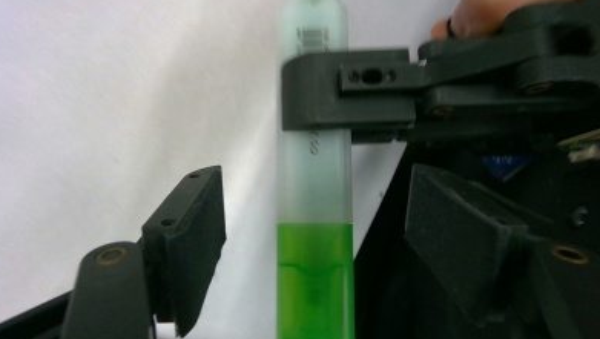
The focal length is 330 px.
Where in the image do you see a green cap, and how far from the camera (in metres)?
[315, 289], 0.089 metres

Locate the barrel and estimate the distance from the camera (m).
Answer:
[315, 183], 0.090 m

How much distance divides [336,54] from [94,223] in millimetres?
151

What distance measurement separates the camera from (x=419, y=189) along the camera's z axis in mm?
87

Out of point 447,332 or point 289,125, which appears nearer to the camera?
point 289,125

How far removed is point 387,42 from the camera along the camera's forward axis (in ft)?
0.698

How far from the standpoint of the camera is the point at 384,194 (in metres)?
0.212

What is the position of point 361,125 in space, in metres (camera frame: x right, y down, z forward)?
(0.016, -0.012, 0.089)

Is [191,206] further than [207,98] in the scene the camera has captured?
No

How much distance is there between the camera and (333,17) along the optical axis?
0.105 metres

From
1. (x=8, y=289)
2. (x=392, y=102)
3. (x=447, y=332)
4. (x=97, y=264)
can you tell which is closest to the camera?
(x=97, y=264)

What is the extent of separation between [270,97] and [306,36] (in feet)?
0.298

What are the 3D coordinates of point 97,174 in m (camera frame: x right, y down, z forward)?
(-0.104, 0.002, 0.167)

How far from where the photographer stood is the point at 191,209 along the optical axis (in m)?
0.073

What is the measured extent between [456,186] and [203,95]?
5.62 inches

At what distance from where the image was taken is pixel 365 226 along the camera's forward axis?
0.684 feet

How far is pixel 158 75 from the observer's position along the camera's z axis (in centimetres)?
17.5

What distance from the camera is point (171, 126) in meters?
0.177

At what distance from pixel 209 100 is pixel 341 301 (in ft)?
0.437
